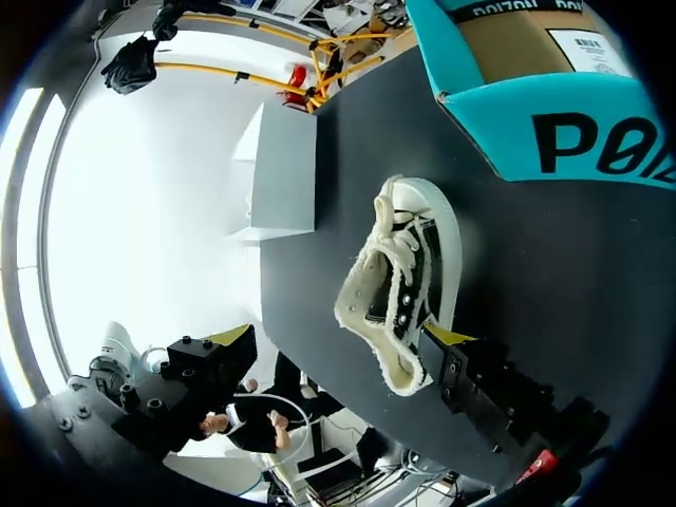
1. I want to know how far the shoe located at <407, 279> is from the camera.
19.3 centimetres
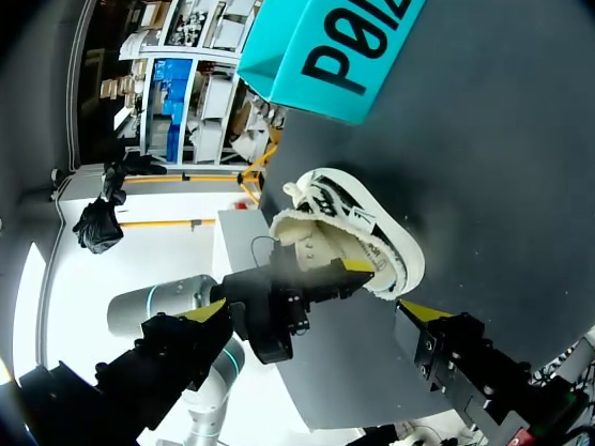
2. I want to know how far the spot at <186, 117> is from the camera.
179.7 centimetres
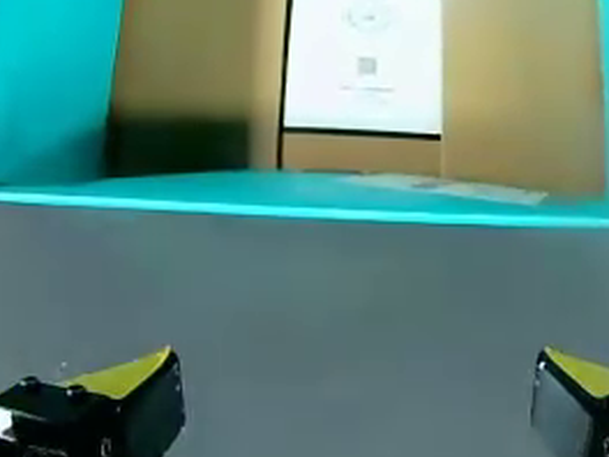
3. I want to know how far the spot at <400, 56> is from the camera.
33.2 centimetres
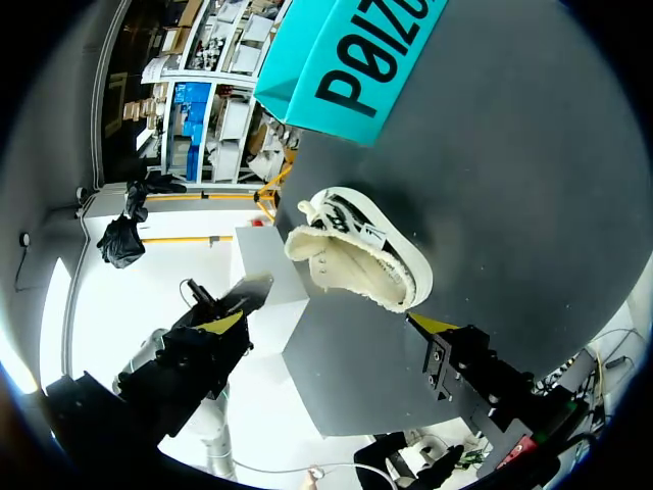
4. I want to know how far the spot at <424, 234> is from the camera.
25.8 centimetres
